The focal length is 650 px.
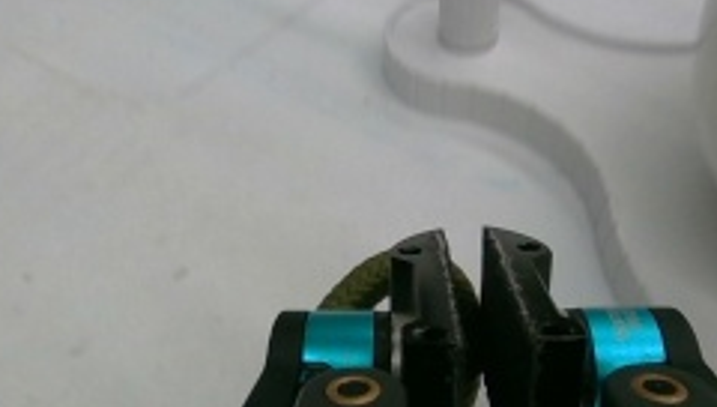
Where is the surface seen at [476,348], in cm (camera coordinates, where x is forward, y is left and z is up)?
(9.5, -1.8, -2.2)

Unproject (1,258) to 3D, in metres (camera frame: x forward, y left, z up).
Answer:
(0.193, 0.103, -0.016)

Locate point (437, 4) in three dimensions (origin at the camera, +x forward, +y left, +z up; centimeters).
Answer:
(24.0, -2.9, 7.1)

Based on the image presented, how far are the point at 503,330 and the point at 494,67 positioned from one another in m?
0.14

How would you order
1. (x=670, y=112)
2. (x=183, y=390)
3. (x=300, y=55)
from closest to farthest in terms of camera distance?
(x=183, y=390)
(x=670, y=112)
(x=300, y=55)

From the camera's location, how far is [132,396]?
160mm

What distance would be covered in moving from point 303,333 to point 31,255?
0.14m

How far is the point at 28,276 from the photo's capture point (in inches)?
7.39

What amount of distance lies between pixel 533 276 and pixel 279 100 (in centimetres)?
16.1

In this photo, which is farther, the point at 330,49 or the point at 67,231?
the point at 330,49

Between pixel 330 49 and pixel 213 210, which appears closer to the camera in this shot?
pixel 213 210

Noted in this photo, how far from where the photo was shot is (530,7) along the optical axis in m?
0.23

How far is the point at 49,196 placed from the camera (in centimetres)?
20.9

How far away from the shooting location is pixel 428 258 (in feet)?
0.32

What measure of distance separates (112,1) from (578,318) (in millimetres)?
258

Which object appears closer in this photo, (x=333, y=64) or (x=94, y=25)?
(x=333, y=64)

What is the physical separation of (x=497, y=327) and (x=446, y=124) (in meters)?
0.14

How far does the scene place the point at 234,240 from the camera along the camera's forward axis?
0.19 meters

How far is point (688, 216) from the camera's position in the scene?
0.542ft

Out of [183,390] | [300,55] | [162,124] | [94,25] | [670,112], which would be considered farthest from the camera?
[94,25]

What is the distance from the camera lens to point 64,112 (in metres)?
0.24

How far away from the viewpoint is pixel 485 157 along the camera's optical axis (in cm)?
20.6
